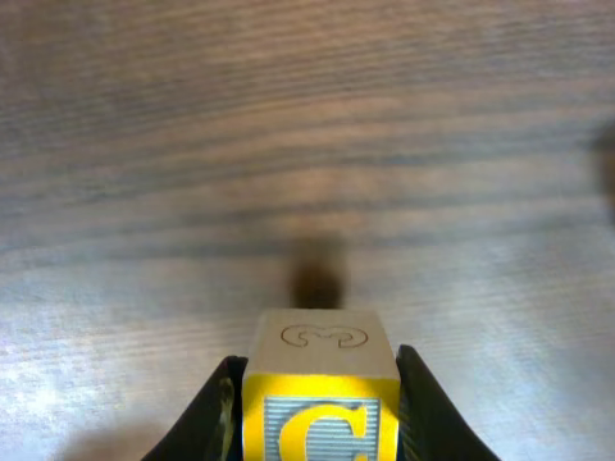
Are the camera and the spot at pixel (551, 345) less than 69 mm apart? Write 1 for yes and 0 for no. 0
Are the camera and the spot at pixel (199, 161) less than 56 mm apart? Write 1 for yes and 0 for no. 0
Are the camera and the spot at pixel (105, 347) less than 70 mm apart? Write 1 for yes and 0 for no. 0
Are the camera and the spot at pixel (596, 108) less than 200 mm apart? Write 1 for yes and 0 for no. 1
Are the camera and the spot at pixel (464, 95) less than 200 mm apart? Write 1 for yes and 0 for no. 1
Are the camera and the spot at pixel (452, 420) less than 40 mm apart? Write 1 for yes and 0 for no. 0
